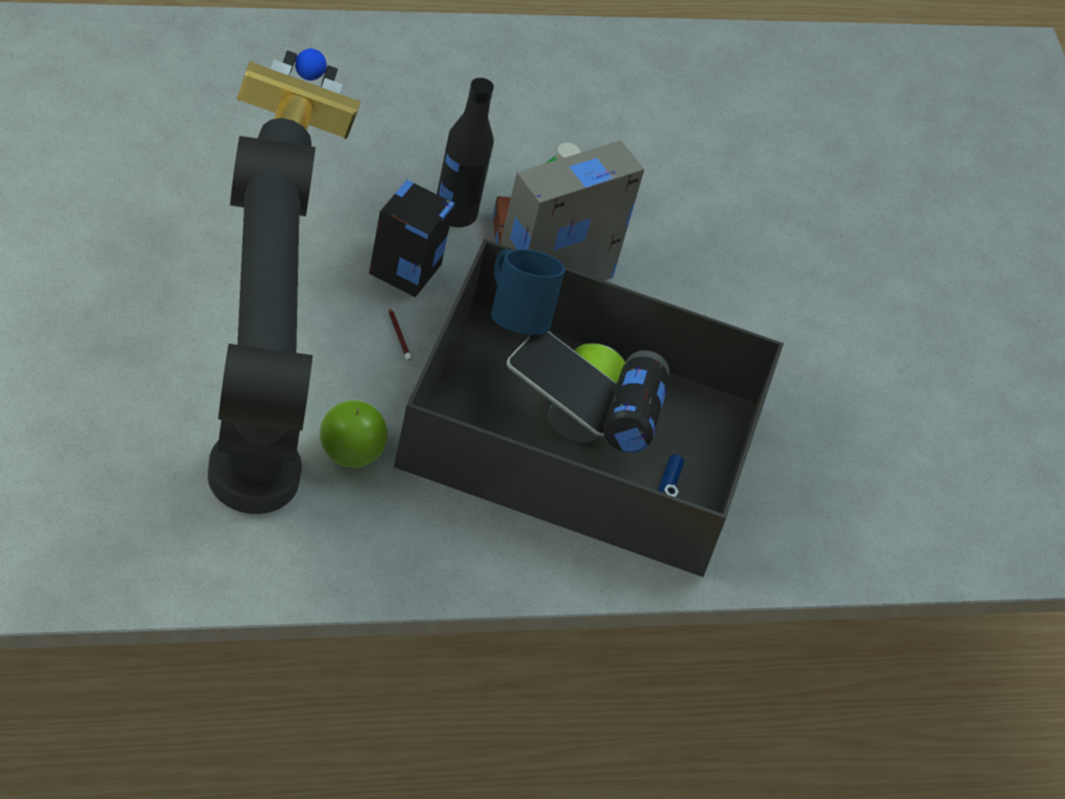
Distance of the spot at pixel (589, 322) from the lens, in centimetres?
311 centimetres
Can you tell how far the box at (411, 238) is from the camera, in centimetres?
307 centimetres
Quick one: the spot at pixel (557, 262) or the spot at pixel (753, 737), which is farther out from the camera?
The spot at pixel (753, 737)
